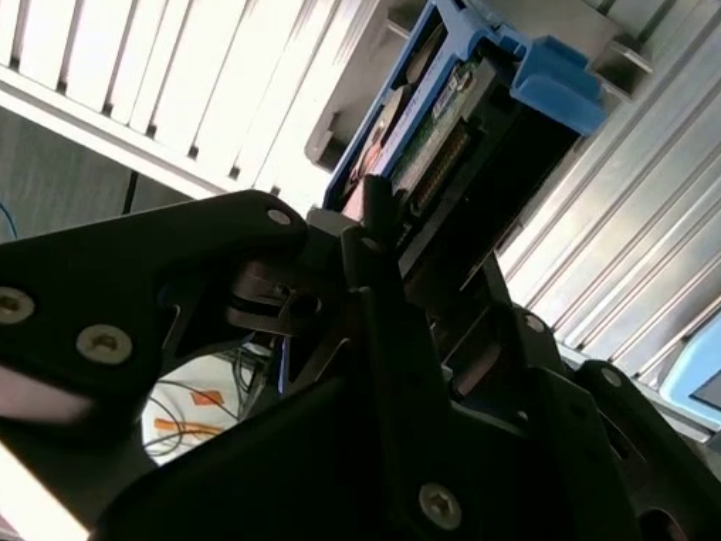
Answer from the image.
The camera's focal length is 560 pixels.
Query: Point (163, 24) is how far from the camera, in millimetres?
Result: 454 mm
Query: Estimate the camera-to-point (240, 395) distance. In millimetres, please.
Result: 1584 mm
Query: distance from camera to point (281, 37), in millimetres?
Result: 452 mm
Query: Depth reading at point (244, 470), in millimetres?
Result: 68 mm
